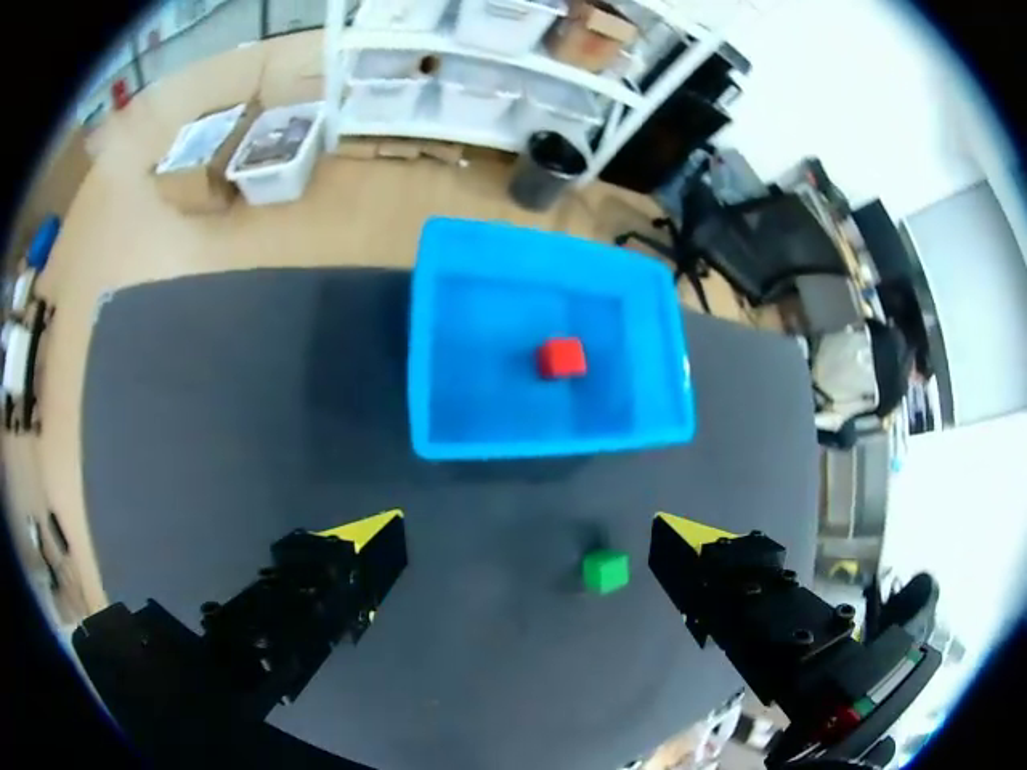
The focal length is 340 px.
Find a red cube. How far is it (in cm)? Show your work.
Location: (560, 358)
Opposite edges: (536, 359), (584, 356)
Apparent size = sqrt((584 - 536)^2 + (359 - 356)^2) = 48 px
True size: about 4.1 cm
Depth = focal length * true size / apparent size = 340 * 4.1 / 48 = 29.0 cm
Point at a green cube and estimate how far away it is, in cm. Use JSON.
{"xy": [605, 568], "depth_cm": 26.4}
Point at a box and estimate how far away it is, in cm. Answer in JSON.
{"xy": [442, 387], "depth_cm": 26.7}
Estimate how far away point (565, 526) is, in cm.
28.6
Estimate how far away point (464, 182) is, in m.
1.150
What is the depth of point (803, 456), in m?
0.482
